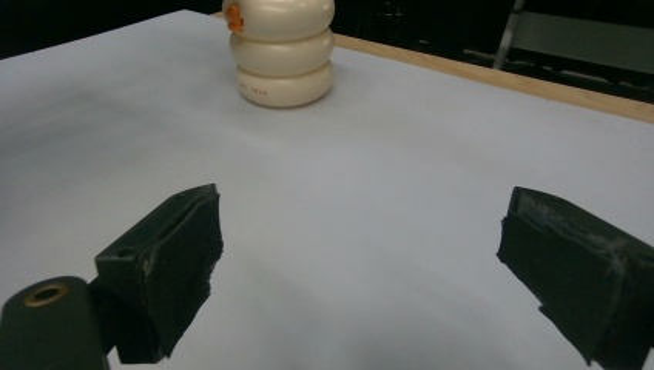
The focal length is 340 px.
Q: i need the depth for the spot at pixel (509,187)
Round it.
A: 0.25 metres
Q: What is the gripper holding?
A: Nothing
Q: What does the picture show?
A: An open gripper with two dark jaws is over a white tabletop, with a cream-coloured ringed object near the far edge.
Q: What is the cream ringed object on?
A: The white tabletop
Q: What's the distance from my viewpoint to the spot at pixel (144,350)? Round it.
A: 0.06 metres
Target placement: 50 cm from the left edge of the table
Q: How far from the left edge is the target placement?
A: The target placement is 50 cm from the left edge.
